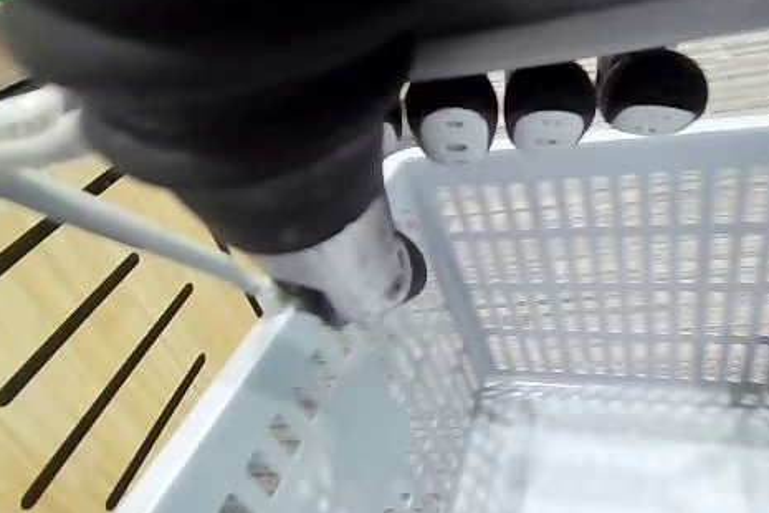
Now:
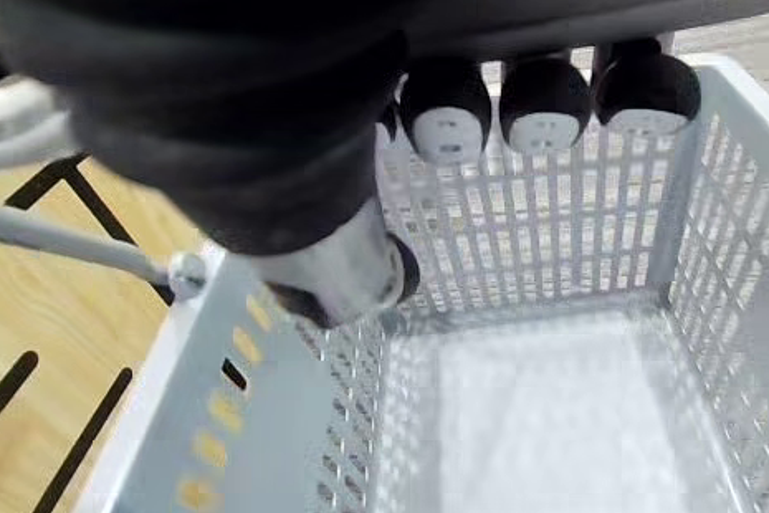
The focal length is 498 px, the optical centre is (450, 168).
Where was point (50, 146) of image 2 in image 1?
on the gripper
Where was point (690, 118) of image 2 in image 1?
on the gripper
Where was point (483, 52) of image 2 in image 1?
on the gripper
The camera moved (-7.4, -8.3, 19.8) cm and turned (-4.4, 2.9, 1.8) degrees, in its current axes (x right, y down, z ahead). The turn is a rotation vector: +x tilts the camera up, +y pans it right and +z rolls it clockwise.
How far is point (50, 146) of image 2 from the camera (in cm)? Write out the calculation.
Same point in image 1: it moves with the camera, so can't triangulate
Depth by eye ≈ 7.4 cm
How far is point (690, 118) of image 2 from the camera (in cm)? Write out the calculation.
Same point in image 1: it moves with the camera, so can't triangulate
Depth by eye ≈ 9.5 cm
